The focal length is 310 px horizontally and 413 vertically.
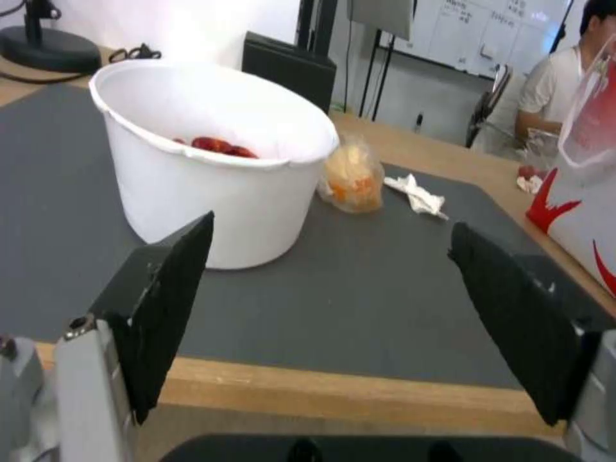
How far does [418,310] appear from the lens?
1.017 feet

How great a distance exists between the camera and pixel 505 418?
0.848 ft

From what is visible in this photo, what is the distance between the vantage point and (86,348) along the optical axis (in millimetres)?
70

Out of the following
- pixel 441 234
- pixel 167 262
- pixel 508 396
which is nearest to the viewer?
pixel 167 262

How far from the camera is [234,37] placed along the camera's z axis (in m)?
0.726

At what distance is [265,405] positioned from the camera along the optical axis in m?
0.224

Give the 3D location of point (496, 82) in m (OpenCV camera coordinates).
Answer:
(1.350, -0.801, 2.202)

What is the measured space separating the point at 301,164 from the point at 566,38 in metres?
3.780

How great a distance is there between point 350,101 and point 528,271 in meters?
3.161

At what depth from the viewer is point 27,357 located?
0.232ft

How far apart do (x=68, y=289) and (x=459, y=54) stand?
3281 mm

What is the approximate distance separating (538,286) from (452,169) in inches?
26.34

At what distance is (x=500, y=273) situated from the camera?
0.093 meters

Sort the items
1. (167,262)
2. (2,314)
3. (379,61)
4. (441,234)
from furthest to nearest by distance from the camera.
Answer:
1. (379,61)
2. (441,234)
3. (2,314)
4. (167,262)

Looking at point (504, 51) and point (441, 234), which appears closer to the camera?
point (441, 234)

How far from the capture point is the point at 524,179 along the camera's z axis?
75.5cm

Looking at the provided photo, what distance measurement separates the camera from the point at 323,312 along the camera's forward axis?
0.278m

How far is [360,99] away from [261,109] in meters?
2.877

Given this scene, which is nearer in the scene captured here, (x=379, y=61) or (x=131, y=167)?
(x=131, y=167)

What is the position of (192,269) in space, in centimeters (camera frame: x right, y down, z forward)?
(-4.0, 1.0, 10.9)

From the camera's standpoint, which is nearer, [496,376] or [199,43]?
[496,376]

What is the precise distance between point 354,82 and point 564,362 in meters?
3.160

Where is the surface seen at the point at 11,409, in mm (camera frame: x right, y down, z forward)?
(-63, 28, 65)
